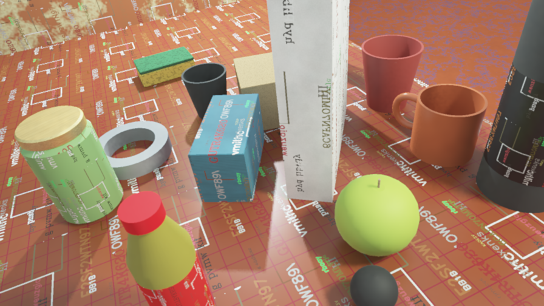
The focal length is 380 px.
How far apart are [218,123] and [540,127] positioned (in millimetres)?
346

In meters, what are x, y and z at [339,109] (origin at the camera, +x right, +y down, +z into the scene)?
(0.083, -0.054, 0.464)

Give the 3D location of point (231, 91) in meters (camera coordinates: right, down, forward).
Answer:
(-0.077, -0.116, 0.707)

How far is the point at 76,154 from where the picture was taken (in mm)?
417

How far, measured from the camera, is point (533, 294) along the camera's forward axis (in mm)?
346

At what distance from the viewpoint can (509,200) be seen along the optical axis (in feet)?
1.375

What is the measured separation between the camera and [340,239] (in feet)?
1.364

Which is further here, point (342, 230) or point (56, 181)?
point (56, 181)

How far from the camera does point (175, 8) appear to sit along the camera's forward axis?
1.094 metres

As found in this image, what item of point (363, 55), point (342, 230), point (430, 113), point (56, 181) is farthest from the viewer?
point (363, 55)

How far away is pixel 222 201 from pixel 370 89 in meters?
0.292

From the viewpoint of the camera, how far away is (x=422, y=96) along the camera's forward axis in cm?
50.0

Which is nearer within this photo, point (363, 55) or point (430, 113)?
point (430, 113)

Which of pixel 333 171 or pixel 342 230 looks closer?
pixel 342 230

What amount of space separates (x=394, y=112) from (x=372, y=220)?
9.32 inches

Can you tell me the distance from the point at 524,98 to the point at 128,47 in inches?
33.84

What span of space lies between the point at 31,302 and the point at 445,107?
1.811 ft

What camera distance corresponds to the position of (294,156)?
1.401ft

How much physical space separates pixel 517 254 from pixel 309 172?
8.91 inches

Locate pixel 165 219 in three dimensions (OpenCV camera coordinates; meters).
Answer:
(-0.078, 0.048, 0.274)

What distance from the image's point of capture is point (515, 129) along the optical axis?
0.378m

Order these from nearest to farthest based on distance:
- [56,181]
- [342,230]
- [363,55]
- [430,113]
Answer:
[342,230]
[56,181]
[430,113]
[363,55]

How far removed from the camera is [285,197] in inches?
18.73
